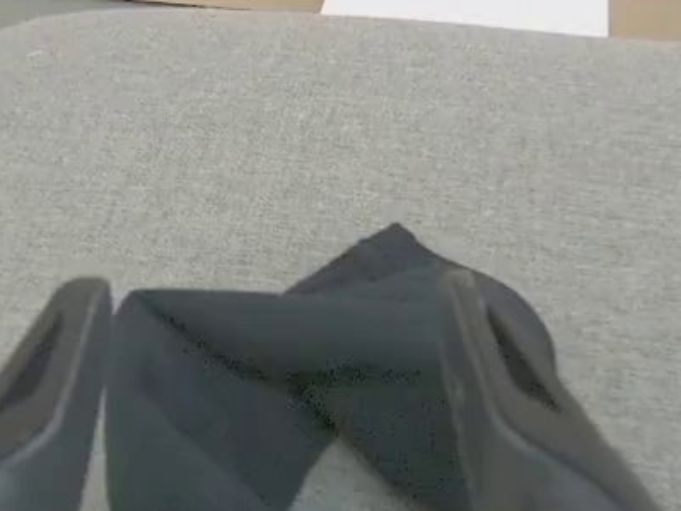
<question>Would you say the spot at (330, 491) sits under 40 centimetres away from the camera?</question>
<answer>Yes</answer>
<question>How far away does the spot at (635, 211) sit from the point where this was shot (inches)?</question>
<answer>9.9 inches</answer>
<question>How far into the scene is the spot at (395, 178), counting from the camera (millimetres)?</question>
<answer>264 millimetres</answer>
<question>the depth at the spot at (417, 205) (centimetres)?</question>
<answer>25.5 centimetres</answer>
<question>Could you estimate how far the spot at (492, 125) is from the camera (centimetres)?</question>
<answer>28.0 centimetres</answer>
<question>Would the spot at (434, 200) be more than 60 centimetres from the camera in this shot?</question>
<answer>No</answer>
